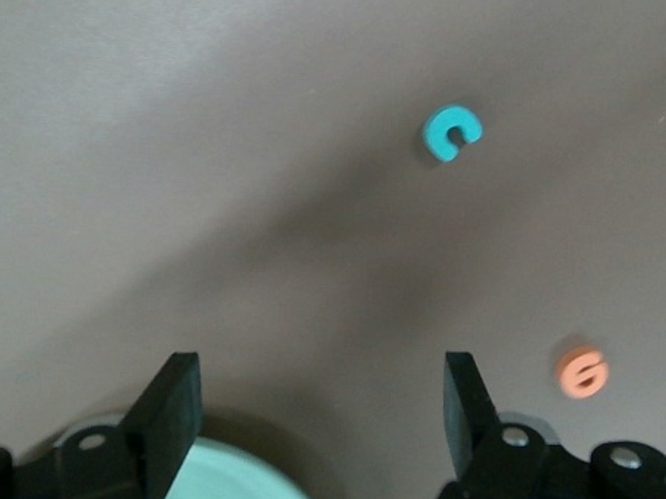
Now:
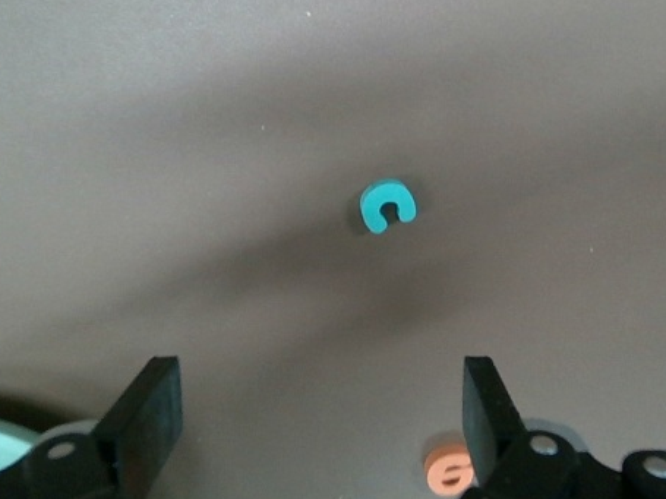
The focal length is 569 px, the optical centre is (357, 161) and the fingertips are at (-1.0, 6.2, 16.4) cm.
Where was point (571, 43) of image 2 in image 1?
out of view
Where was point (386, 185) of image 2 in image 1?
[446, 112]
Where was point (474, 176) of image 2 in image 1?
[528, 79]
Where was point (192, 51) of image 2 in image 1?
[225, 38]
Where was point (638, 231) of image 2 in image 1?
out of view
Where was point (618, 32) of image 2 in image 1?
out of view
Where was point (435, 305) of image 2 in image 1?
[523, 216]
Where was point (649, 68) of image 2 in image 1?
out of view
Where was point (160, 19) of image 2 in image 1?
[187, 16]
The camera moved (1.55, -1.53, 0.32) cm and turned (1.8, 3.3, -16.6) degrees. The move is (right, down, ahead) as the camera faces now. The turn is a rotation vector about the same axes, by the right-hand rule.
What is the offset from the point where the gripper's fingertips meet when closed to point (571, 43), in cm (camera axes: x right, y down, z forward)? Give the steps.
Match in image 1: out of view, so can't triangulate
Estimated depth ~ 25.8 cm
Right of the camera = (x - centre x) * depth / focal length = (571 - 357) * 25.8 / 569 = 9.7 cm
Down from the camera = (y - centre y) * depth / focal length = (43 - 161) * 25.8 / 569 = -5.4 cm
From the fingertips = (right, down, depth) - fingertips = (9.7, -5.4, 25.8) - (-1.0, 6.2, 16.4) = (10.7, -11.6, 9.4) cm
Between the fingers? no
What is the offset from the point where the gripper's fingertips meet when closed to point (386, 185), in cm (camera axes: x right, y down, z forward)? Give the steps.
Match in image 1: (446, 112)
Lens distortion: small
Corrected for the turn = (446, 112) rotated by (-1.8, -3.3, 16.6) degrees = (421, 153)
Shift in x = 421 - 386 = 35 px
Pixels from centre = 421 - 357 = 64 px
Depth = (focal length * move right - pixels from centre * move ahead) / shift = (569 * 1.55 - 64 * 0.32) / 35 = (881.95 - 20.48) / 35 = 861.47 / 35 = 24.6 cm
Right of the camera = (x - centre x) * depth / focal length = (386 - 357) * 24.6 / 569 = 1.3 cm
Down from the camera = (y - centre y) * depth / focal length = (185 - 161) * 24.6 / 569 = 1.0 cm
From the fingertips = (right, down, depth) - fingertips = (1.3, 1.0, 24.6) - (-1.0, 6.2, 16.4) = (2.3, -5.2, 8.2) cm
Between the fingers? no
